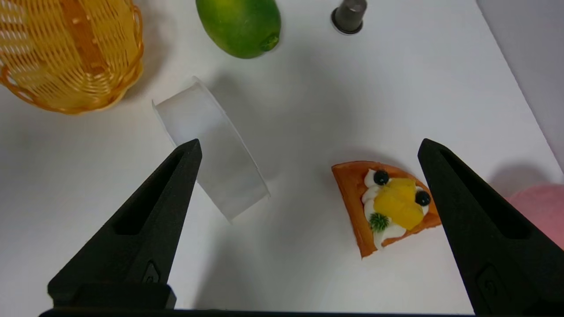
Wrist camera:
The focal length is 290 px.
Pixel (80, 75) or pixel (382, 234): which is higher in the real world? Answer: pixel (382, 234)
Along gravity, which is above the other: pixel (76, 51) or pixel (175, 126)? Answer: pixel (175, 126)
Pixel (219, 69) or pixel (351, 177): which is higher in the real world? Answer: pixel (351, 177)
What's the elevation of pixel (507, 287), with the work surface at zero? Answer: 21.0 cm
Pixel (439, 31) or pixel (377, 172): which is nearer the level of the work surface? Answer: pixel (439, 31)
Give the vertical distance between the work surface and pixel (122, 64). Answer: 1.6 cm
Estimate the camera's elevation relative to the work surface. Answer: 27.2 cm
